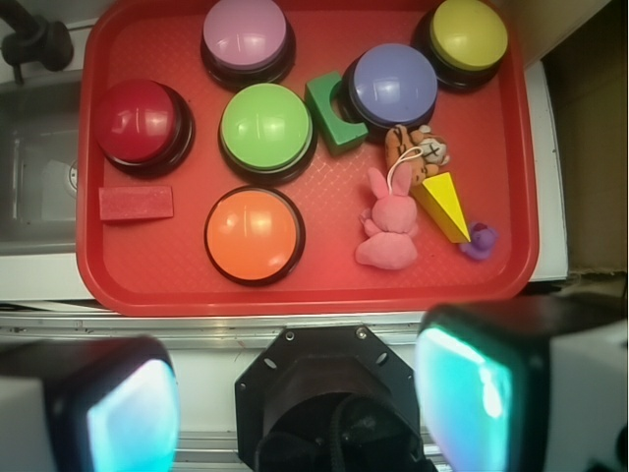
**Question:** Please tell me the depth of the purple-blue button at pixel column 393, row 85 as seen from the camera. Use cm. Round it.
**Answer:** Approximately 26 cm.

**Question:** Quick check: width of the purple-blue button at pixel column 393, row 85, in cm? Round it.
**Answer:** Approximately 7 cm.

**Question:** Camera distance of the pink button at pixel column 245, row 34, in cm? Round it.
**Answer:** Approximately 27 cm.

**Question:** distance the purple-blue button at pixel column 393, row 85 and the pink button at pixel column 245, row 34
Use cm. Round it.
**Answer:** Approximately 13 cm.

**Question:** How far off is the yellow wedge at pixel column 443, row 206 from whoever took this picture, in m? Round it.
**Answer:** Approximately 0.26 m.

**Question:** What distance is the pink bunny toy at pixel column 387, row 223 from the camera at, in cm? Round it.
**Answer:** Approximately 26 cm.

